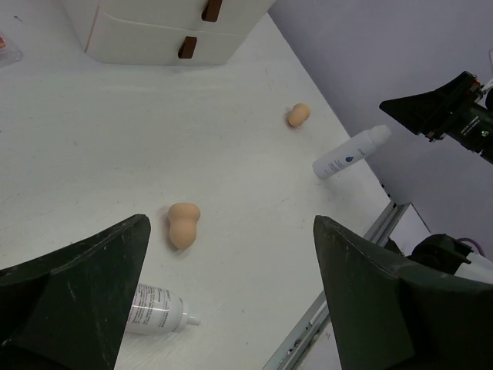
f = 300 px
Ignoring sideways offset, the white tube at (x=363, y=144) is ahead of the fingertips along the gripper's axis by 31 cm.
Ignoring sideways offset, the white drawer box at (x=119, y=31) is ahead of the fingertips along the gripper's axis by 31 cm.
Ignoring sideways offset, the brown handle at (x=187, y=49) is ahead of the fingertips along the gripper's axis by 38 cm.
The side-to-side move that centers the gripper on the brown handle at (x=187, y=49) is 8 cm left.
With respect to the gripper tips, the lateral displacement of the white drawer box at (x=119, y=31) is 15 cm left.
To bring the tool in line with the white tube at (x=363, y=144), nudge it right.
